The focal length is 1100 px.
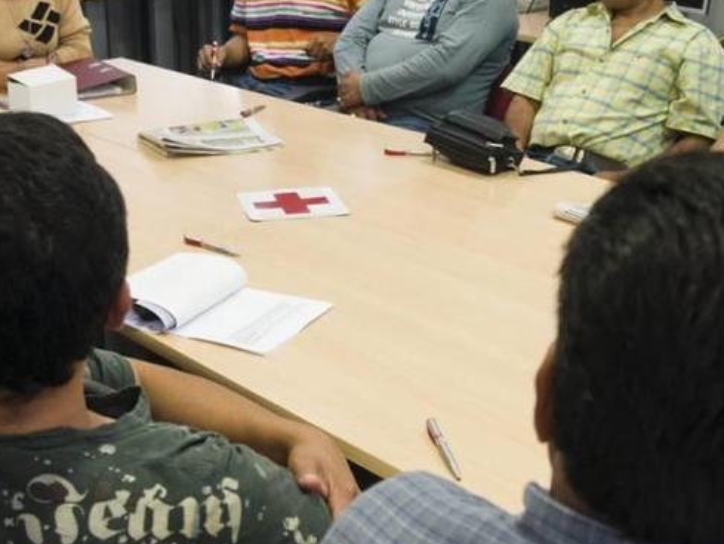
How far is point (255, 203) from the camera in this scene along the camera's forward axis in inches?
92.4

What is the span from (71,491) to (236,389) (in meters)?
0.68

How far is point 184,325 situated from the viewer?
71.3 inches

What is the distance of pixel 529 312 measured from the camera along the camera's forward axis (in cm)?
188

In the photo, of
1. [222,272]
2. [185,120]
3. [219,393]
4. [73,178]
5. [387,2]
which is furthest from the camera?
[387,2]

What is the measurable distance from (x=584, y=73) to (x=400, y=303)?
1591 mm

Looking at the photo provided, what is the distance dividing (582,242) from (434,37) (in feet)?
9.56

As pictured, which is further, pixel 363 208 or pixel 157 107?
pixel 157 107

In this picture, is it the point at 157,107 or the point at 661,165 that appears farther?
the point at 157,107

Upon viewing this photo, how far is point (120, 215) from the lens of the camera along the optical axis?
40.2 inches

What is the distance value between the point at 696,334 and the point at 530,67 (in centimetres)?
281

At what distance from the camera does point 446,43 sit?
3.48 m

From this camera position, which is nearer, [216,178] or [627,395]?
[627,395]

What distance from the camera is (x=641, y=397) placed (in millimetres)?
694

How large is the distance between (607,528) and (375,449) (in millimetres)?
773

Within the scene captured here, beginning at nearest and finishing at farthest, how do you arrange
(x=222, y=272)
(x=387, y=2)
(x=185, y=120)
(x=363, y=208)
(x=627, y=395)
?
(x=627, y=395)
(x=222, y=272)
(x=363, y=208)
(x=185, y=120)
(x=387, y=2)

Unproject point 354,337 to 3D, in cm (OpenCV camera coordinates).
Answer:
(-1, 10, 179)

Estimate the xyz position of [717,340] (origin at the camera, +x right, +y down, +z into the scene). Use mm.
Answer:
(208, 40, 667)

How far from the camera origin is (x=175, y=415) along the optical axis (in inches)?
59.6

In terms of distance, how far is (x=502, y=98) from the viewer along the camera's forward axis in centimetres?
351

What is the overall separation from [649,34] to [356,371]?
186 centimetres

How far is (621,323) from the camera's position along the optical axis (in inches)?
27.3

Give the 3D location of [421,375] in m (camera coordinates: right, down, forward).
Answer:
(0.09, 0.16, 1.67)
